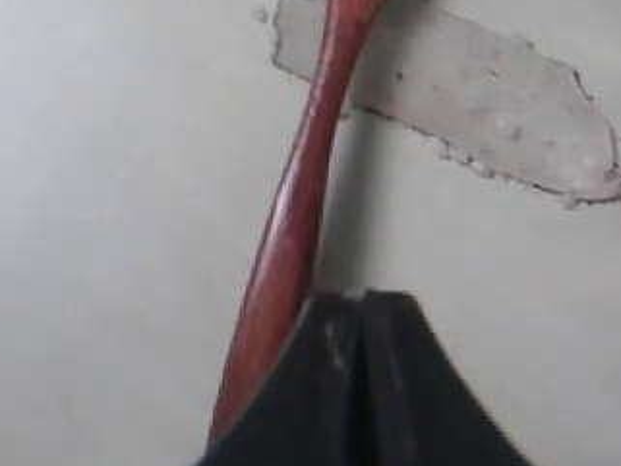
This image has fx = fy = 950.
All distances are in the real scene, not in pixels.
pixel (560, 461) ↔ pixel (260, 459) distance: 122 mm
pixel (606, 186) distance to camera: 198 mm
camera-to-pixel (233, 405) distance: 194 mm
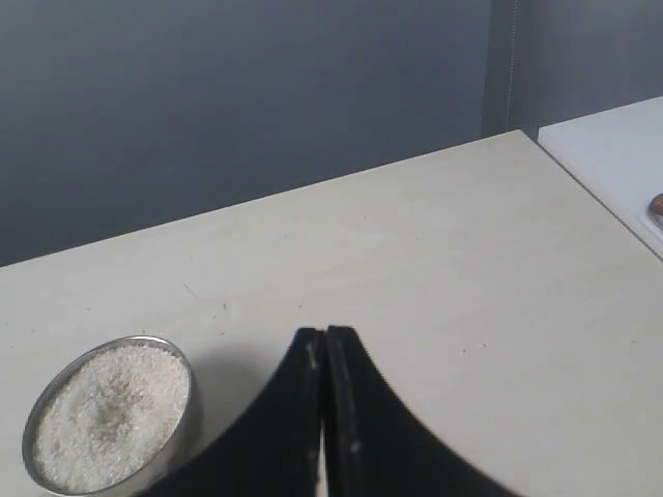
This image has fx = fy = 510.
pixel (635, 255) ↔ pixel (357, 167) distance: 566 mm
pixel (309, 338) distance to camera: 108 mm
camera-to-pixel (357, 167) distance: 1012 mm
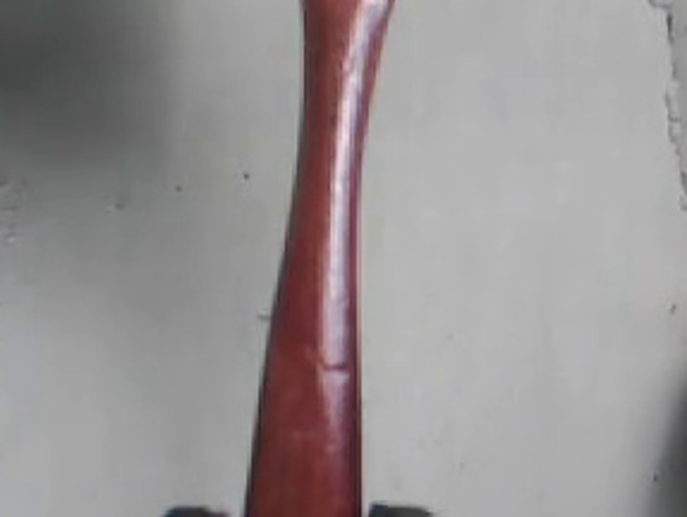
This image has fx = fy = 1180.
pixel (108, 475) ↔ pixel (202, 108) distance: 80 mm
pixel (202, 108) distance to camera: 247 mm
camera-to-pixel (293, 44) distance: 254 mm
